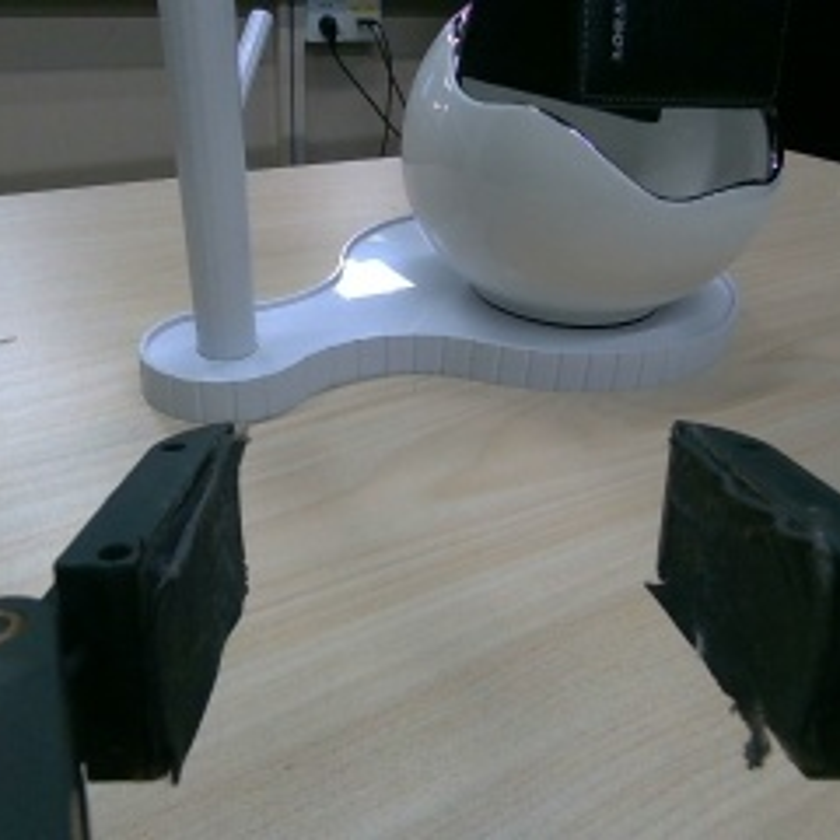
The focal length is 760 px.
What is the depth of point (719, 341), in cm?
28.4
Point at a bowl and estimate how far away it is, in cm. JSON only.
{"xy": [586, 194], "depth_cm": 22.5}
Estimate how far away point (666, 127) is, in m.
0.29
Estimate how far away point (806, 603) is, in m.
0.07
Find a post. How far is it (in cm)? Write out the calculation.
Pixel: (208, 180)
Endpoints: (180, 182), (242, 176)
Size in pixels = √((242 - 180)² + (182 - 176)²) = 62 px
True size ≈ 1.8 cm
Depth = focal length × true size / size in pixels = 760 × 1.8 / 62 = 22.1 cm
